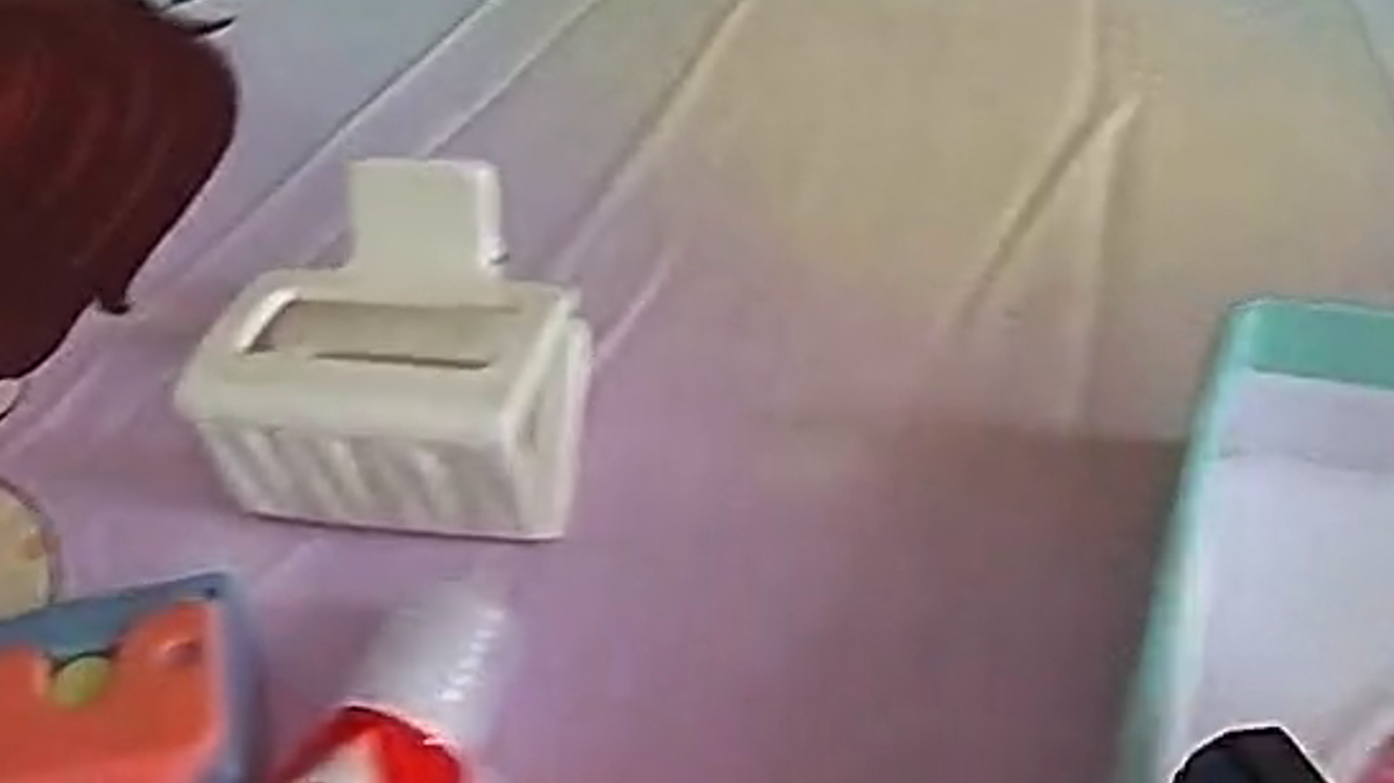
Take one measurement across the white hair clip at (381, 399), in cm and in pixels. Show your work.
Actual size ≈ 5.5 cm
Edge pixels: (370, 530), (402, 159)
Apparent size = √((402 − 370)² + (530 − 159)²) = 372 px
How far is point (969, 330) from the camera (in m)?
0.229
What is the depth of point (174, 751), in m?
0.188
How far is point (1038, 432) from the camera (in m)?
0.215
